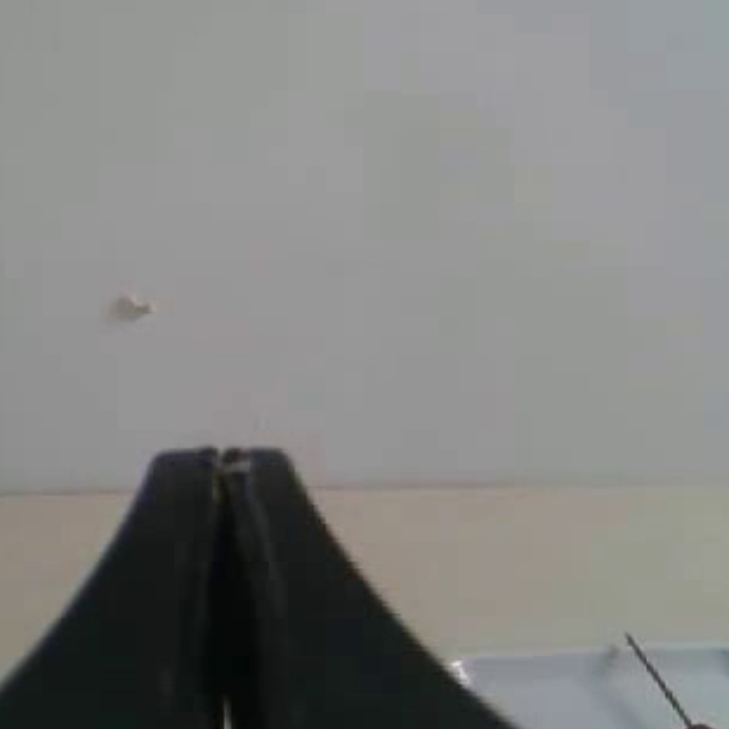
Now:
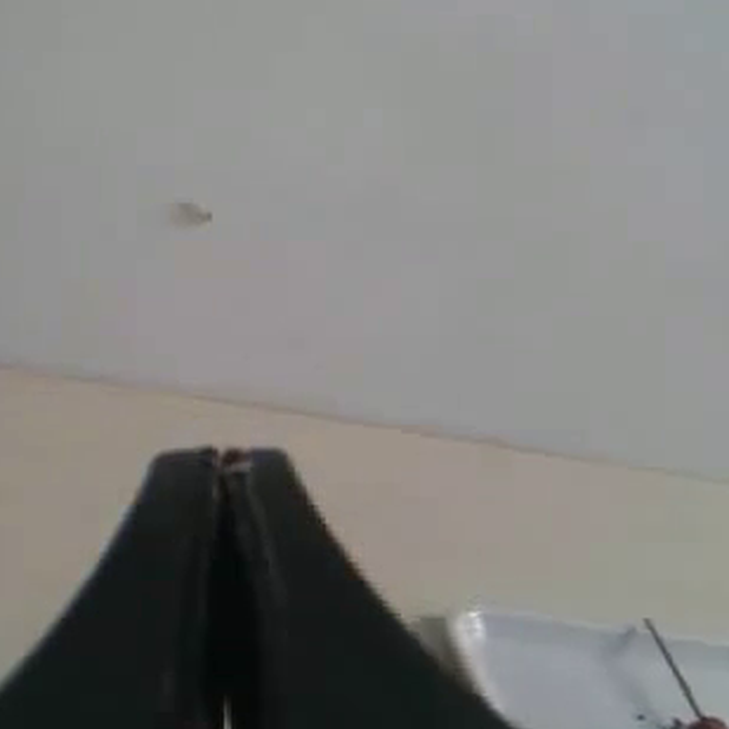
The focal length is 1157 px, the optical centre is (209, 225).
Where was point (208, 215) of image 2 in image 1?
[146, 307]
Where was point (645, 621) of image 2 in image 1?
[626, 635]
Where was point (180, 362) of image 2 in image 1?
[142, 454]
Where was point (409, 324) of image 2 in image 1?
[359, 380]
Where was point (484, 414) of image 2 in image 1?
[448, 455]
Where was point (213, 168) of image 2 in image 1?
[143, 260]
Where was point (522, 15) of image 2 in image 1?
[413, 68]
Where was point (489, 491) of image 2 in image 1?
[463, 533]
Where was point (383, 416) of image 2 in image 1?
[350, 474]
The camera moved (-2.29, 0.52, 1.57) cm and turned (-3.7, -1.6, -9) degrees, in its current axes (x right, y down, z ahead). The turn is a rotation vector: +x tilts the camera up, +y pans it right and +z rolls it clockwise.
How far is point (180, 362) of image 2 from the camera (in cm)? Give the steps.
Same point in image 1: (142, 454)
Lens distortion: small
With the camera's turn undone = (142, 454) rotated by (3.7, 1.6, 9) degrees = (146, 367)
Parallax in x = 146 - 180 = -34 px
Pixels from centre = 146 - 209 = -63 px
Depth = (focal length × move right - pixels from centre × move ahead) / parallax = (1157 × (-2.29) - (-63) × 1.57) / (-34) = (-2649.53 - (-98.91)) / (-34) = -2550.62 / (-34) = 75.0 cm
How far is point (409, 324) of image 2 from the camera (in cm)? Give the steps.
Same point in image 1: (359, 380)
Lens distortion: small
With the camera's turn undone = (359, 380) rotated by (3.7, 1.6, 9) degrees = (370, 329)
Parallax in x = 370 - 409 = -39 px
Pixels from centre = 370 - 209 = 161 px
Depth = (focal length × move right - pixels from centre × move ahead) / parallax = (1157 × (-2.29) - 161 × 1.57) / (-39) = (-2649.53 - 252.77) / (-39) = -2902.3 / (-39) = 74.4 cm
